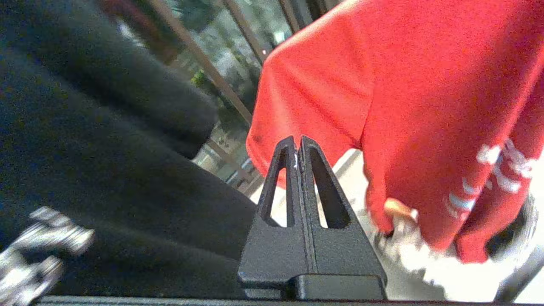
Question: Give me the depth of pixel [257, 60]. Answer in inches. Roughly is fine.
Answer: About 29 in.

